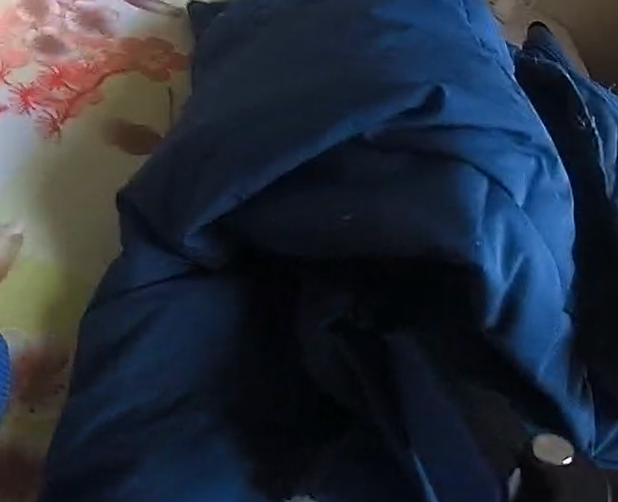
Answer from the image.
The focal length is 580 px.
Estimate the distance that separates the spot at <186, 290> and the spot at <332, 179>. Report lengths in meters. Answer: 0.041 meters
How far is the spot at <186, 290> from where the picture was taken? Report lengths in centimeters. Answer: 12.7 centimeters
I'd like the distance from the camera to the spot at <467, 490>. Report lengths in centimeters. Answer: 8.3 centimeters
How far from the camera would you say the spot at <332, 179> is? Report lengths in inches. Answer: 4.6 inches
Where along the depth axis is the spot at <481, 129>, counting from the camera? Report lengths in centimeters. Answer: 11.5 centimeters
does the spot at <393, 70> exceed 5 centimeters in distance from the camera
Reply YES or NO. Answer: YES
